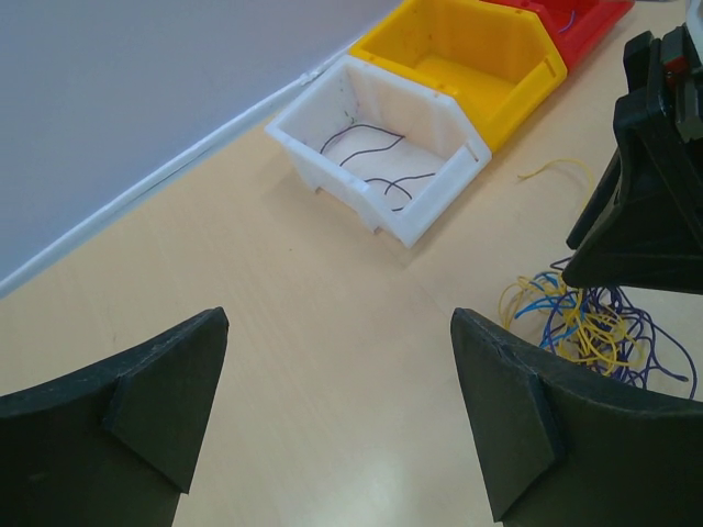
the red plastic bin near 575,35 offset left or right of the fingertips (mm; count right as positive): 223
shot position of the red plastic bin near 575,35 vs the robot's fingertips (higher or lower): higher
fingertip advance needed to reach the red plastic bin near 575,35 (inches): 14.1
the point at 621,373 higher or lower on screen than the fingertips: lower
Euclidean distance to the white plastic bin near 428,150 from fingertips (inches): 13.4
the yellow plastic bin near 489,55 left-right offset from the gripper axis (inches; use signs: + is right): 6.0
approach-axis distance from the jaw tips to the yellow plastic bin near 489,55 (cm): 38.5
